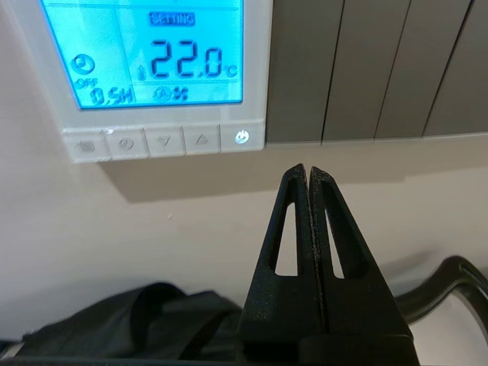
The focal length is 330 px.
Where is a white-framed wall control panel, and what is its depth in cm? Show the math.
Position in the image: (254, 61)
Edge pixels: (38, 81), (268, 81)
Size in the image = 268 − 38 = 230 px
Actual size ≈ 8.6 cm
Distance from the camera = focal length × actual size / size in the image = 330 × 8.6 / 230 = 12.3 cm
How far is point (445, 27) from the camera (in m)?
0.144
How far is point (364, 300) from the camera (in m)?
0.075
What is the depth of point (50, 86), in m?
0.122
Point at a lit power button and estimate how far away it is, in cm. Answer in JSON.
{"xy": [242, 135], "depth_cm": 15.4}
